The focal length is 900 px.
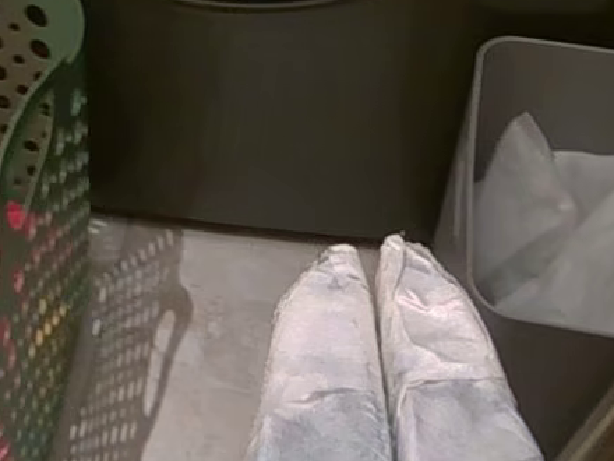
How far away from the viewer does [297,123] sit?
814mm

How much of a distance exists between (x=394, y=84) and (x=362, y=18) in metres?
0.073

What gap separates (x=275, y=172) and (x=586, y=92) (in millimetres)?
293

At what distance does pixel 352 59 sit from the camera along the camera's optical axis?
0.754 meters

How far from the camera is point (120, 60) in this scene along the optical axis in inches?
30.27

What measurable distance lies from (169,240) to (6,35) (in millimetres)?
278

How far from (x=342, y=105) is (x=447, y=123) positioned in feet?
0.310

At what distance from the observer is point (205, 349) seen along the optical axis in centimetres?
86.3

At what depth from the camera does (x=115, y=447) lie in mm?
788

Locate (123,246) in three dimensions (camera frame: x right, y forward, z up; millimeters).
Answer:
(-188, 919, -18)

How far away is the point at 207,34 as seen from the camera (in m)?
0.741

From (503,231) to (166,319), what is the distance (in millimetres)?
352

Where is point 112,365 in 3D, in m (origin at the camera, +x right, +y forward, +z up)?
(-0.184, 0.838, -0.128)

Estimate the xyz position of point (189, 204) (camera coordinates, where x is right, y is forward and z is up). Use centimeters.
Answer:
(-11.9, 90.9, 2.4)

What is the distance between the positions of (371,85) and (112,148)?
0.256 m

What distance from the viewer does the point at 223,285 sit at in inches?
35.77

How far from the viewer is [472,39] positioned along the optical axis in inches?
28.95

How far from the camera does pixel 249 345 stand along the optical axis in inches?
34.11
